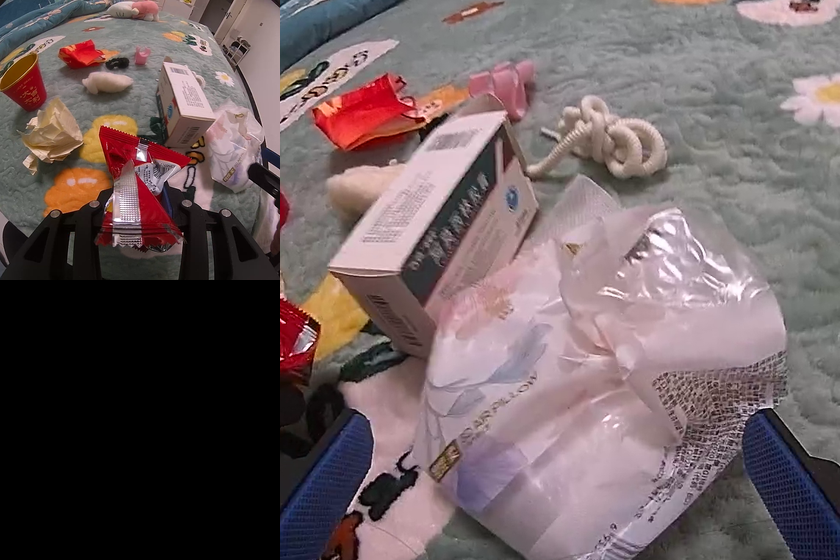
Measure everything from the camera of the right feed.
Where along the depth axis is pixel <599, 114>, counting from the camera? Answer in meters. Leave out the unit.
0.249
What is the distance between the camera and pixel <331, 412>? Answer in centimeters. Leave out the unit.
20.7
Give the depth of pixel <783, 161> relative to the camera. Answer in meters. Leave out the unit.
0.229
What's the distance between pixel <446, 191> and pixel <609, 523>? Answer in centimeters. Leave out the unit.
13.9
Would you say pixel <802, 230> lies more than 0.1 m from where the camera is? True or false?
true
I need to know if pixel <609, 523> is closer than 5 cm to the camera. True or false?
false
